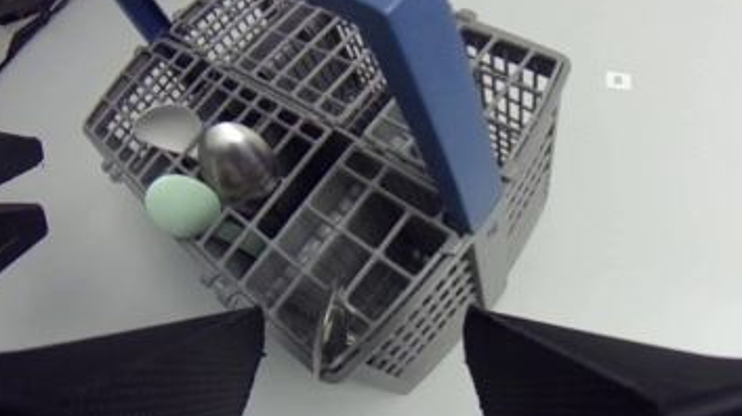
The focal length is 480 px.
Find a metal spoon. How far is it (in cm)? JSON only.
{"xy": [234, 156], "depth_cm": 16.7}
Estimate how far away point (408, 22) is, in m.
0.09
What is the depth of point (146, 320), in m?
0.31
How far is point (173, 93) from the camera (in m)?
0.23
